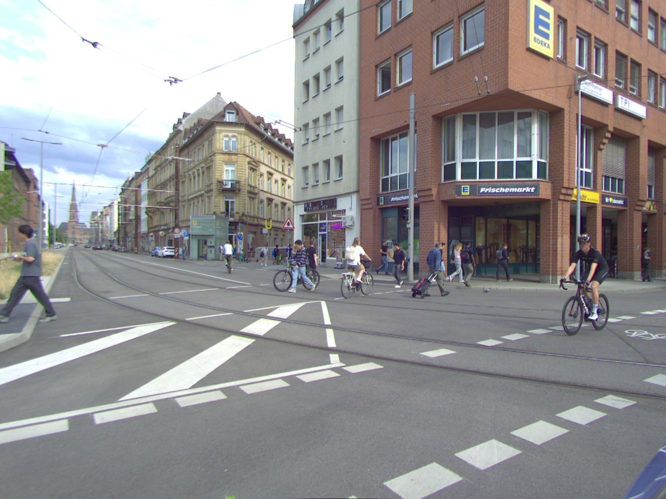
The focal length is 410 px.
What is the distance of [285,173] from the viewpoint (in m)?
63.1

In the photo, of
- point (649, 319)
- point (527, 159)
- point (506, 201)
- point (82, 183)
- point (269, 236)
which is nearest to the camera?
point (649, 319)

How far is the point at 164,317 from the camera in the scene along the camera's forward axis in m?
8.60

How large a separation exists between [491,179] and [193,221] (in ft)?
107

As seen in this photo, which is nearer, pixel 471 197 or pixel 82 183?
pixel 471 197

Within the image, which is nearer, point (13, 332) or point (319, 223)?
point (13, 332)

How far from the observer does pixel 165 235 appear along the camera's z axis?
244 feet

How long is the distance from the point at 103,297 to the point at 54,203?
48.1m

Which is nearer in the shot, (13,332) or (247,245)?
(13,332)

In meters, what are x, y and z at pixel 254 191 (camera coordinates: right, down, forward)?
(-9.75, -6.94, 51.81)

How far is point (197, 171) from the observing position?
181ft

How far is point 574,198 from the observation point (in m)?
18.8

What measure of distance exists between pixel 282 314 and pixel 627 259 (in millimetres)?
21413

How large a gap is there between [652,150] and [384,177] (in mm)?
14489

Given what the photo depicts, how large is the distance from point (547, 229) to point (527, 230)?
5.52m

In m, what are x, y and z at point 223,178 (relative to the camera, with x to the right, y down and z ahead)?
(-12.50, -7.84, 47.36)

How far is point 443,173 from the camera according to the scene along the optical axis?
1911cm

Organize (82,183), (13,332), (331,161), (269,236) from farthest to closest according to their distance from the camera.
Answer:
1. (269,236)
2. (82,183)
3. (331,161)
4. (13,332)

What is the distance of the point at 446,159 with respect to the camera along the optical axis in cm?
1912

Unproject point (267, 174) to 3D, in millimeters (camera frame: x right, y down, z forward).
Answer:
(-8831, -9842, 56253)

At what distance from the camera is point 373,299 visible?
1176 centimetres

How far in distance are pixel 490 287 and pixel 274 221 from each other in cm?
4645

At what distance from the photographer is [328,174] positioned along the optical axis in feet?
89.8
